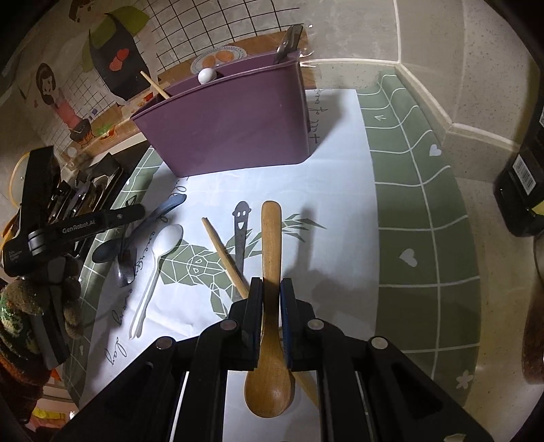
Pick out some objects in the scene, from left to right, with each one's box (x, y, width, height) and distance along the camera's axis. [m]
metal spoon: [114, 247, 22, 41]; 0.208 m
white plastic spoon: [129, 224, 54, 115]; 0.197 m
purple plastic bin: [131, 51, 179, 126]; 0.164 m
wooden chopstick: [202, 218, 117, 190]; 0.107 m
grey smiley-face utensil: [232, 201, 19, 101]; 0.197 m

